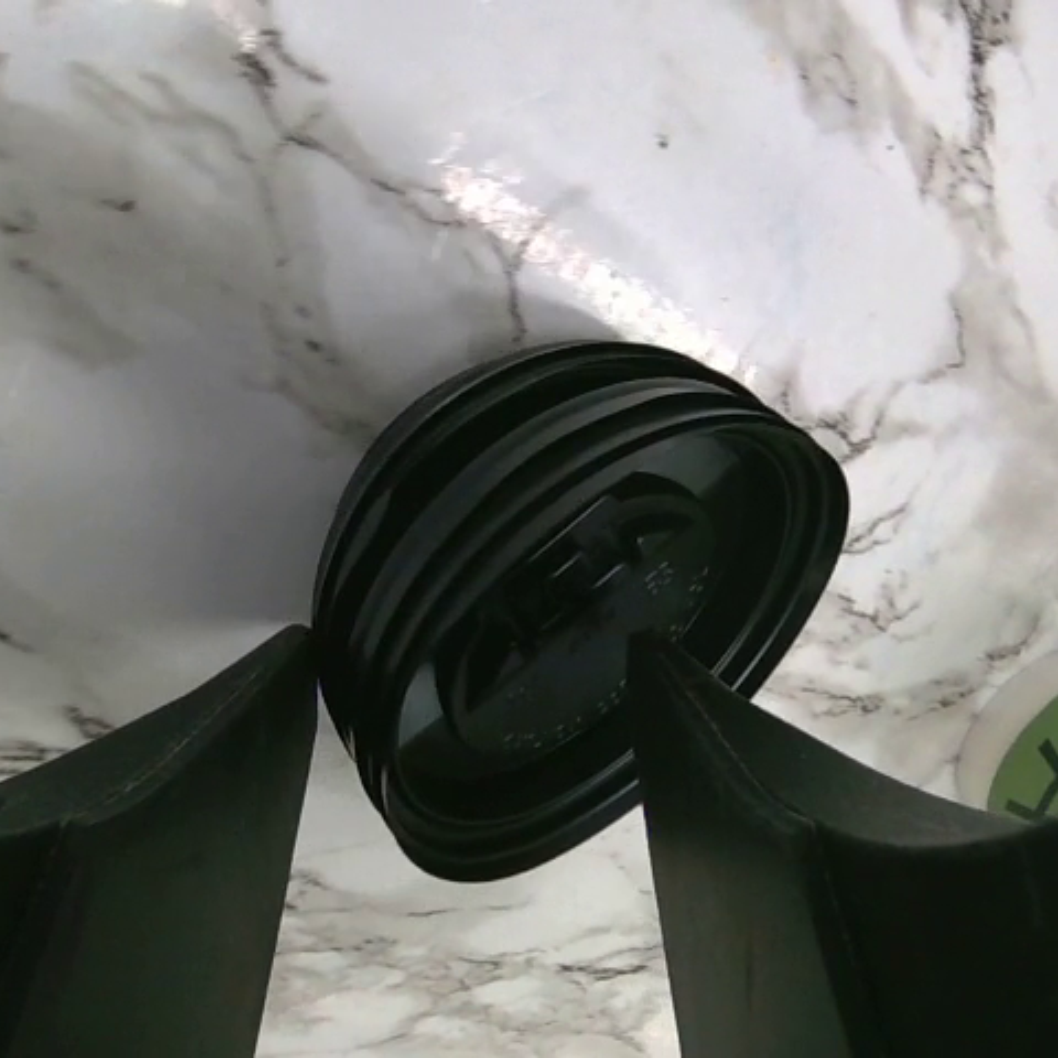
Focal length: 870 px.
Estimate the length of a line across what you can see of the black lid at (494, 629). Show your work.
Real size ≈ 8.7 cm
Endpoints: (358, 759), (746, 393)
Size in the image = √((746 − 358)² + (759 − 393)²) = 533 px
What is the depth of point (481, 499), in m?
0.126
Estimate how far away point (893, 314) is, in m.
0.179
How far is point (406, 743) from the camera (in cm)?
15.1
